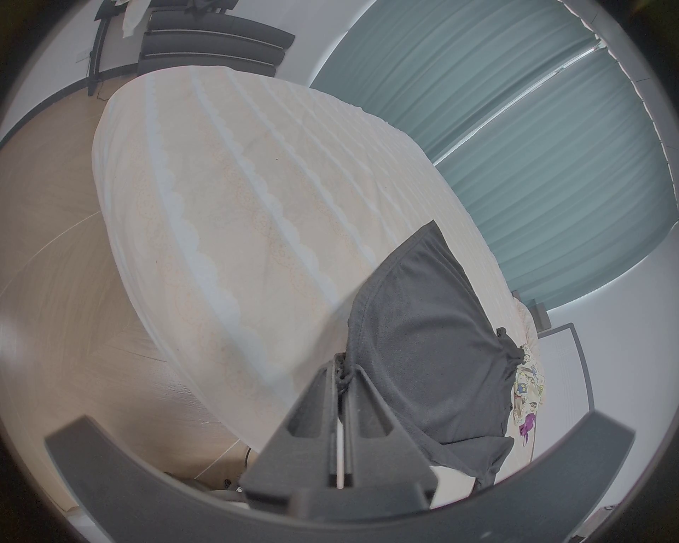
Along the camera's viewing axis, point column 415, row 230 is 32.1 centimeters out.
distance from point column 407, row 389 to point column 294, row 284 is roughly 14.8 centimeters
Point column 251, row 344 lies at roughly 10.6 centimeters from the camera.
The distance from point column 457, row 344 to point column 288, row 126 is 42.6 centimeters.
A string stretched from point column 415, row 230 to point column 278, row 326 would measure 29.5 centimeters.
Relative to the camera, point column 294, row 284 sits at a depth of 14.1 centimeters.
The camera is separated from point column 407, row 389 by 15.6 centimeters.
